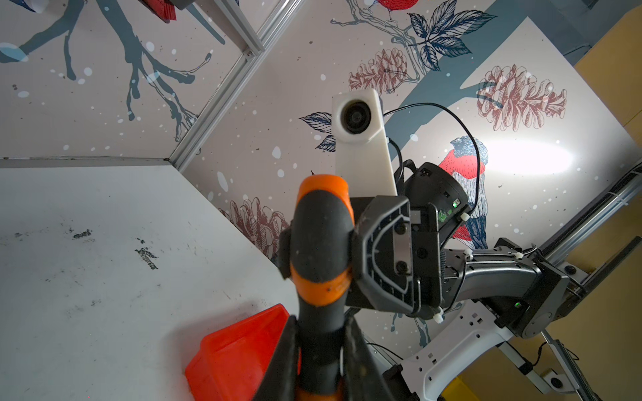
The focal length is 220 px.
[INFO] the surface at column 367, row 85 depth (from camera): 647 mm
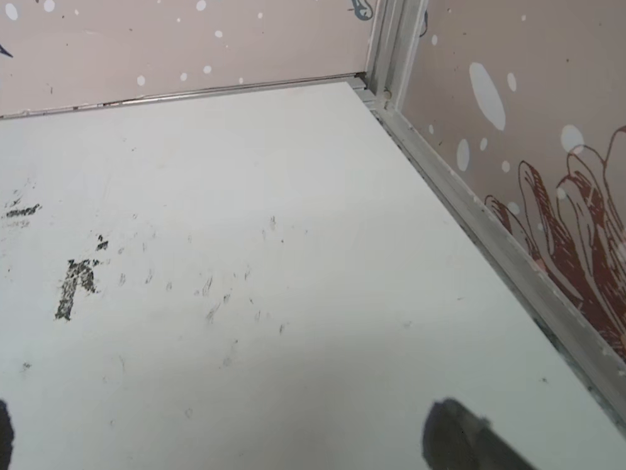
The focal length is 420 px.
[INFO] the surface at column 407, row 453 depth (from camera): 236 mm
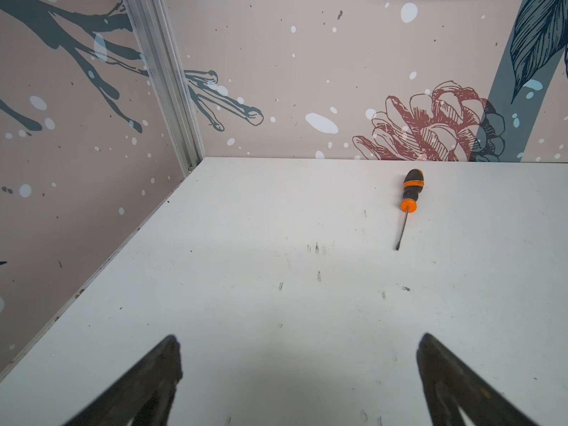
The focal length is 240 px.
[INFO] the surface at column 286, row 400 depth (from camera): 170 mm
